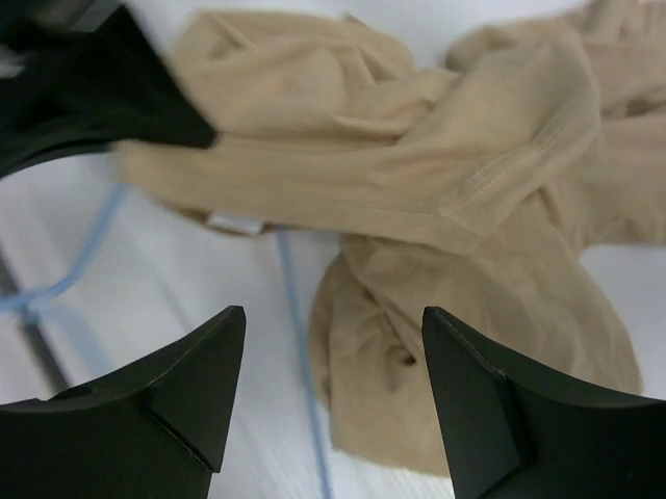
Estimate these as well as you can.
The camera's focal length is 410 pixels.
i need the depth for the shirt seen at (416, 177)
In camera coordinates, the shirt seen at (416, 177) has a depth of 232 millimeters.
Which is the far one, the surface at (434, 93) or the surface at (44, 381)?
Comparing the surface at (44, 381) and the surface at (434, 93), the more distant object is the surface at (44, 381).
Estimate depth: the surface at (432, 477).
Relative to the camera, the surface at (432, 477) sits at a depth of 260 millimeters.
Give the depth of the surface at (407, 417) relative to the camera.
The surface at (407, 417) lies at roughly 260 millimeters from the camera.
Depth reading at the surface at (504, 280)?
The z-distance from the camera to the surface at (504, 280) is 238 millimeters.
